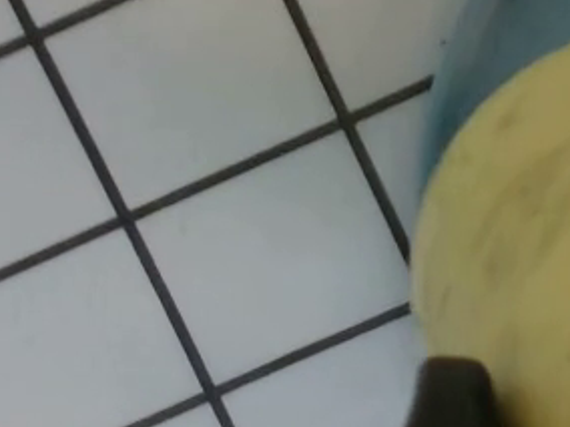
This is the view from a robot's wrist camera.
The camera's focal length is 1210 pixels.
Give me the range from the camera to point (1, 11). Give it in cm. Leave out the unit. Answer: 25.4
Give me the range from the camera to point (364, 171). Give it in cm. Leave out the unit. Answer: 25.2
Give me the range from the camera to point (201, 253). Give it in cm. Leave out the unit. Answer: 25.8
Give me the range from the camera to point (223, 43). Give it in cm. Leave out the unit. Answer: 25.1
